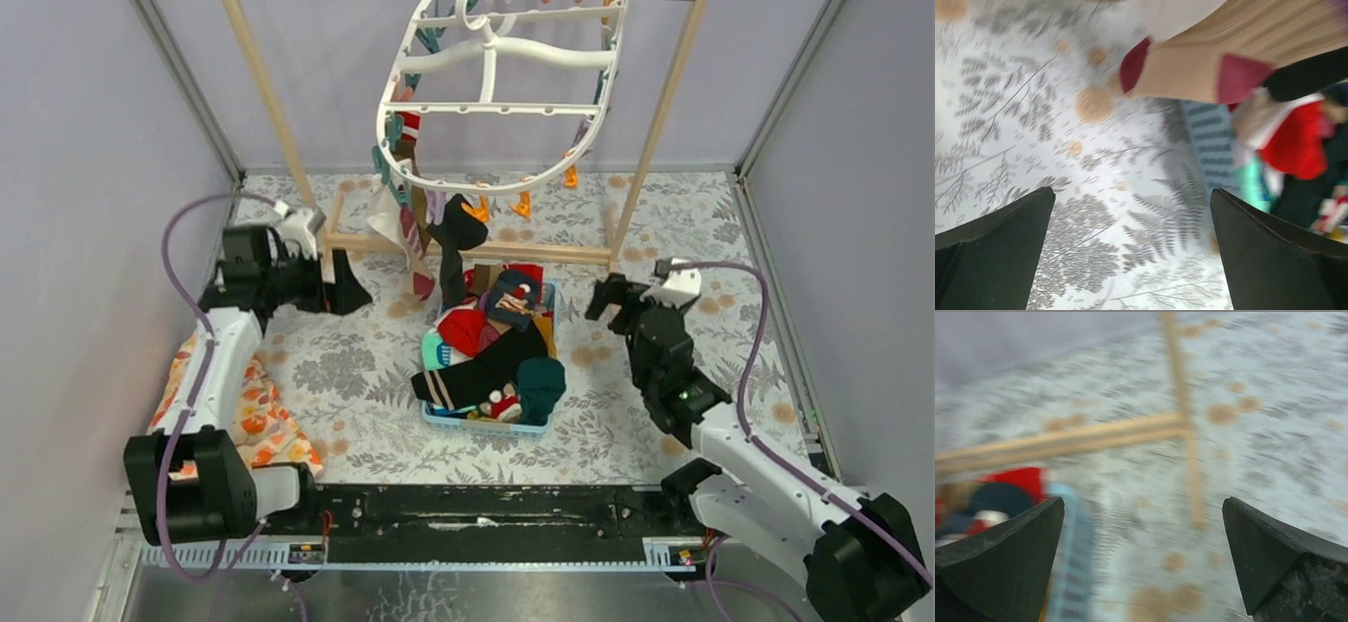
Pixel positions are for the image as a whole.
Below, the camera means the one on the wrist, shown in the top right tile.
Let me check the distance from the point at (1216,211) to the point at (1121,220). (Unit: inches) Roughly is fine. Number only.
7
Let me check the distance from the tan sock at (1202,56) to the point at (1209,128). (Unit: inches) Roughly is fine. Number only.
5
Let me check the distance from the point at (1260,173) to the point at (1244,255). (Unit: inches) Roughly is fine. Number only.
7
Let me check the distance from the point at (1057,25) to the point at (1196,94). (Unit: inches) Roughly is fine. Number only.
7
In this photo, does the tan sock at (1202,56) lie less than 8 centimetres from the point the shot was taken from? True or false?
false
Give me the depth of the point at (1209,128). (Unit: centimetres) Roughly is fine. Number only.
30
